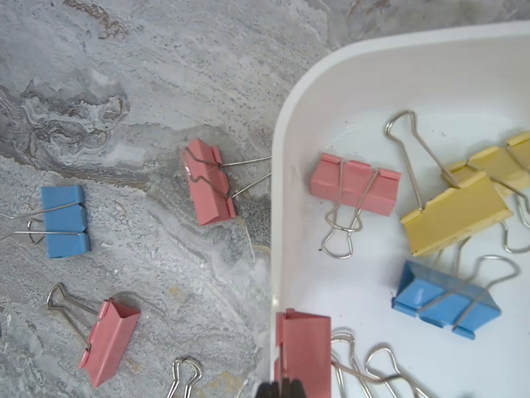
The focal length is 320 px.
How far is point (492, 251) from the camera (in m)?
0.19
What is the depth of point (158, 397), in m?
0.23
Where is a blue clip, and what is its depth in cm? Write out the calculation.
Position in the image: (64, 219)
Endpoints: (61, 186), (69, 255)
Apparent size = √((69 − 61)² + (255 − 186)²) = 69 px
Actual size ≈ 5.0 cm
Depth = focal length × actual size / apparent size = 320 × 5.0 / 69 = 23.2 cm
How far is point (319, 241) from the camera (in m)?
0.21
